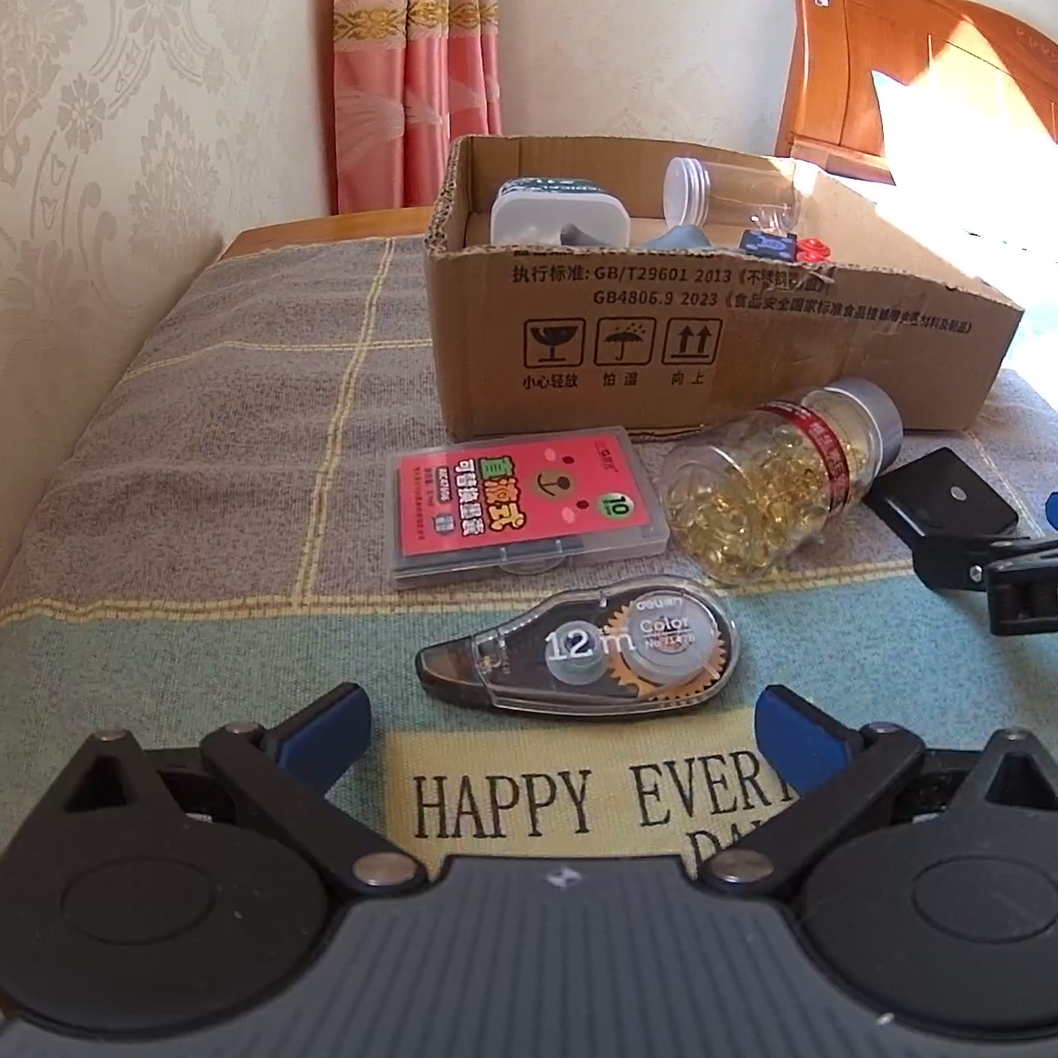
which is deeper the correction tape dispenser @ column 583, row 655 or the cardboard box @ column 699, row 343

cardboard box

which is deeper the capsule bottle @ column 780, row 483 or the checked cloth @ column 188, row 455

checked cloth

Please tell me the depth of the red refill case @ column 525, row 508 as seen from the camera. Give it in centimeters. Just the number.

19

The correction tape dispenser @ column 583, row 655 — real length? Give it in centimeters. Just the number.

9

